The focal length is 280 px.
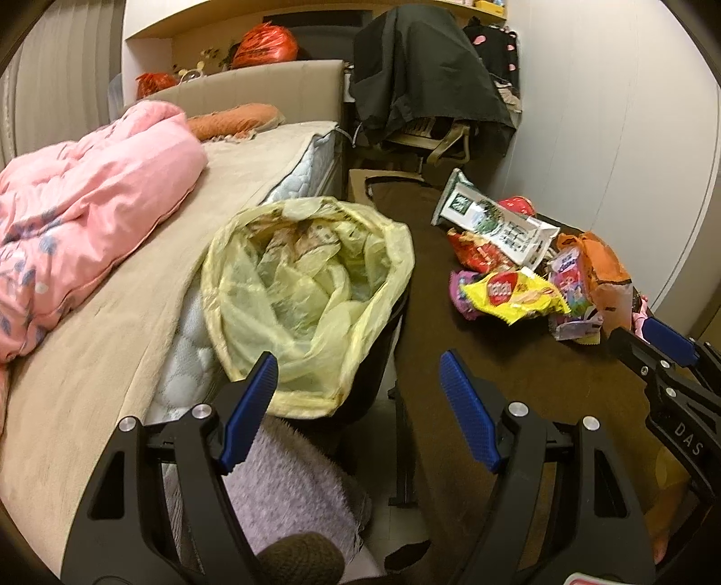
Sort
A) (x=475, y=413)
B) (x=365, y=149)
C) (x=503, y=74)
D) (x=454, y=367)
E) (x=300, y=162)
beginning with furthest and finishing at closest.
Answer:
1. (x=365, y=149)
2. (x=503, y=74)
3. (x=300, y=162)
4. (x=454, y=367)
5. (x=475, y=413)

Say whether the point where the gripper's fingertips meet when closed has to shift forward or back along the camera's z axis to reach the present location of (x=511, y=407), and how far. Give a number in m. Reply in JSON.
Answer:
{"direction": "back", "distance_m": 0.061}

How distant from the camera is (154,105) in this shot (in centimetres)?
61.5

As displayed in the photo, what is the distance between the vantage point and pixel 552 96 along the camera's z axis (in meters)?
0.76

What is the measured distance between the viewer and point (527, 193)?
44.14 inches

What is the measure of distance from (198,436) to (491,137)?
128.8 centimetres

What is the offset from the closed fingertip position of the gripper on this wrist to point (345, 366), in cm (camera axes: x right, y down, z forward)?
(-0.9, 2.7, 8.0)

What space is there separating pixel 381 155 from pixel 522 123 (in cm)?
84.4

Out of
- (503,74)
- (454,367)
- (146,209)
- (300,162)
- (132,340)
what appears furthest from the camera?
(503,74)

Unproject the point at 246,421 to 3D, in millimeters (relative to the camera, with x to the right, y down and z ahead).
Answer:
(-35, 42, 75)

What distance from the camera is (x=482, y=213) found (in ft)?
1.06

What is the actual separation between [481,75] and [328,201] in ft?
3.12

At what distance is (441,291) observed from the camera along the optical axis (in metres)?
0.27

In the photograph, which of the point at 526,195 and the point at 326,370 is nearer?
the point at 326,370

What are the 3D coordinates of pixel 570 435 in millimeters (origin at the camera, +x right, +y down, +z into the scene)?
(69, 48, 59)

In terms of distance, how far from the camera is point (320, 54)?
1433 mm

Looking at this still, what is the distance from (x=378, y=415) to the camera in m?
0.69

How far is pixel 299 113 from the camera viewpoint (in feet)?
3.65

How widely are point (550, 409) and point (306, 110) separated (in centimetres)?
138.7

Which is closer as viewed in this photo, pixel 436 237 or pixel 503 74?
pixel 436 237

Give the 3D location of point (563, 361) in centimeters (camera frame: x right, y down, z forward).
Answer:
(20.7, 7.4, 21.3)

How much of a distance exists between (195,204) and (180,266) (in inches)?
7.83

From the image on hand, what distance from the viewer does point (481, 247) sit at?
0.958 feet

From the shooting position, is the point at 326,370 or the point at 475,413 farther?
the point at 326,370

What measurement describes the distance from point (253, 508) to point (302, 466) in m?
0.08

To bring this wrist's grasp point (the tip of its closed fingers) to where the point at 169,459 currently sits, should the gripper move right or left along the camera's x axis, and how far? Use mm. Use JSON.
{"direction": "left", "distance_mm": 57}

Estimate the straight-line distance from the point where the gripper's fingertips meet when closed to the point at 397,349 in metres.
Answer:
0.12
